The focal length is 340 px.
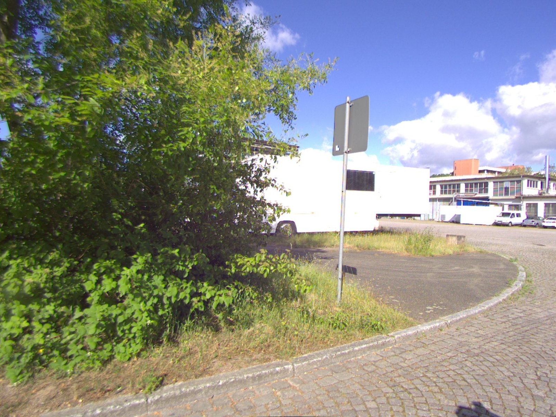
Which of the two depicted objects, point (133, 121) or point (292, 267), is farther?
point (292, 267)

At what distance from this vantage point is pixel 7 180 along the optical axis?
10.6 ft

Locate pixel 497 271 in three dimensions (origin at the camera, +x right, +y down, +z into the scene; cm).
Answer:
(552, 152, 831)

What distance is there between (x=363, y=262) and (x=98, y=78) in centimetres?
803

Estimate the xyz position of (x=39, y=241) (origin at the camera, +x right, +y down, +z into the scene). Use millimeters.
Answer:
(-2359, 314, 3520)

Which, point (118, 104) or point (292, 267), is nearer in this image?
point (118, 104)

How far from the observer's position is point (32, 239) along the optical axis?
3.86 meters

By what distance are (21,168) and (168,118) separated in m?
1.09

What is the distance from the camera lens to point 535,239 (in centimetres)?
2100

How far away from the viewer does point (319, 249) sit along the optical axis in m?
11.9

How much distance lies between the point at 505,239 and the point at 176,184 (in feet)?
73.6

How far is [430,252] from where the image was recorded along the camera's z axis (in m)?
11.5

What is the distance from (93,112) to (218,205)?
197cm

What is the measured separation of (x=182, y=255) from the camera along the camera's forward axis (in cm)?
379

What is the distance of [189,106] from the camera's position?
3000mm

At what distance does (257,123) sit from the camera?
2567 millimetres

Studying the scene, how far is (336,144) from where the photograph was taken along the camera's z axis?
5.22m

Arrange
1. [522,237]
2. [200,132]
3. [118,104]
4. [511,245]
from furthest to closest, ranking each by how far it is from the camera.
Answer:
[522,237]
[511,245]
[200,132]
[118,104]

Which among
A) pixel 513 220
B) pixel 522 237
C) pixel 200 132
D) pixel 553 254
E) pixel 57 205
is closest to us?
pixel 200 132

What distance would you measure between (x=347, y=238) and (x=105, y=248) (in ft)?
38.8

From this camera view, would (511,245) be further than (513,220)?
No

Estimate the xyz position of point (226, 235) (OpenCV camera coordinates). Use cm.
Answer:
(-71, 37, 481)

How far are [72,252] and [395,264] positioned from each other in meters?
7.38
